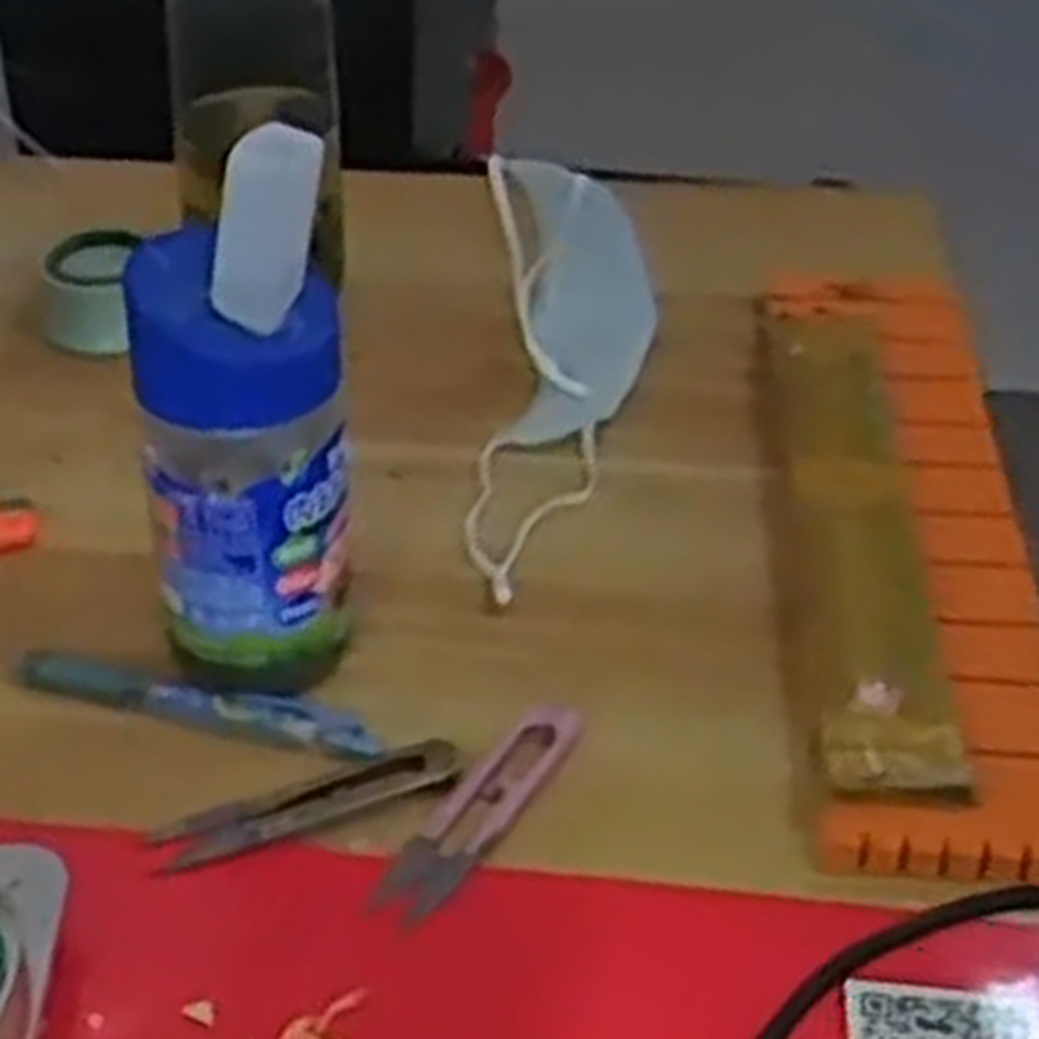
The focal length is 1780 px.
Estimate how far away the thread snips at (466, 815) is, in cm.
54.6
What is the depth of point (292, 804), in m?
0.55
